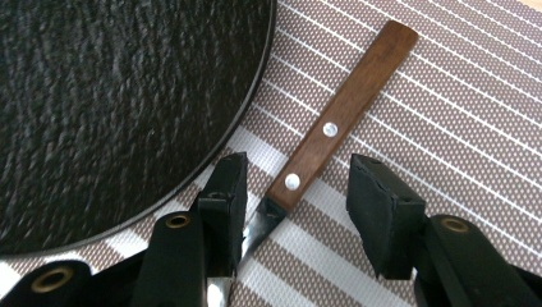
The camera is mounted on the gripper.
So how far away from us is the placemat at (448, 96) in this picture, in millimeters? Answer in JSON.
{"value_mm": 130}
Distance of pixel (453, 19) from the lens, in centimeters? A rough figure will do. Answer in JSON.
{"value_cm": 14}
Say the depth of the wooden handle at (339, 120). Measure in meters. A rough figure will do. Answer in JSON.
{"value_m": 0.12}
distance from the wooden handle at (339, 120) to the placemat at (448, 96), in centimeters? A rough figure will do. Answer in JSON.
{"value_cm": 6}
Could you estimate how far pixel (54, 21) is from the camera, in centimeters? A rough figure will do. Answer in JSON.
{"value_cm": 14}
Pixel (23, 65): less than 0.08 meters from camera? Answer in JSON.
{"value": false}
